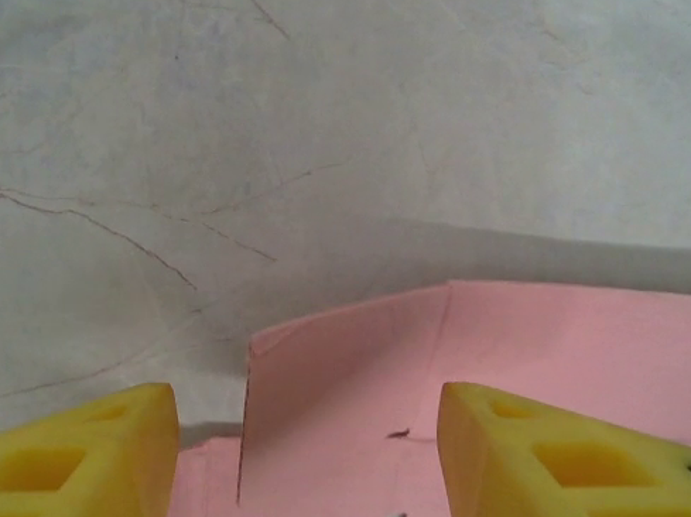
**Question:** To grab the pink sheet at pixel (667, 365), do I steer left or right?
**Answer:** right

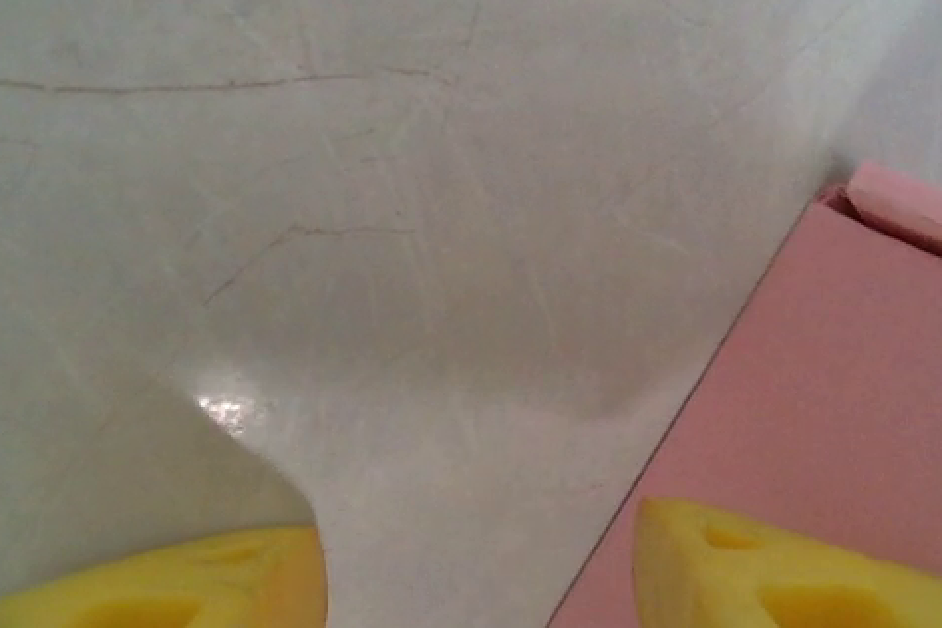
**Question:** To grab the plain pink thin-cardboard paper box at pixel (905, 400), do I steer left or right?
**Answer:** right

